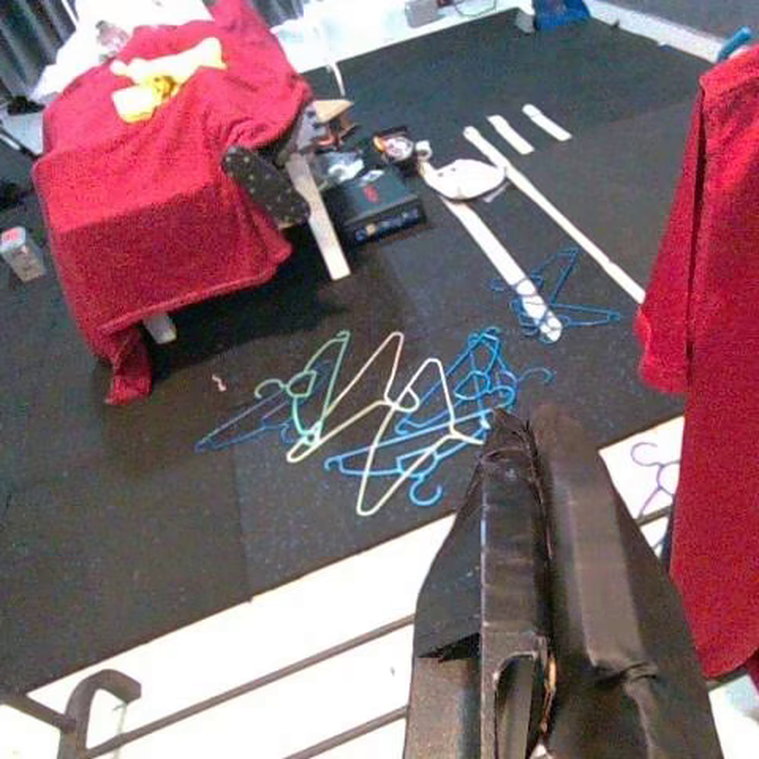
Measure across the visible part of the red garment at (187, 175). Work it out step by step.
True size ≈ 62.1 cm
Endpoints: (60, 278), (304, 82)
Apparent size = √((304 - 60)² + (278 - 82)²) = 313 px
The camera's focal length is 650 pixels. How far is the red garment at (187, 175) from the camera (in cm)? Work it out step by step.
Depth = focal length × true size / apparent size = 650 × 62.1 / 313 = 129.0 cm
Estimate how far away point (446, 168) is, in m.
1.850
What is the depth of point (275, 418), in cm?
126.9
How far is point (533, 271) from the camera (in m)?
1.456
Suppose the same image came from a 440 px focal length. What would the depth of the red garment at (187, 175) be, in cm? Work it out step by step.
Depth = focal length × true size / apparent size = 440 × 62.1 / 313 = 87.3 cm
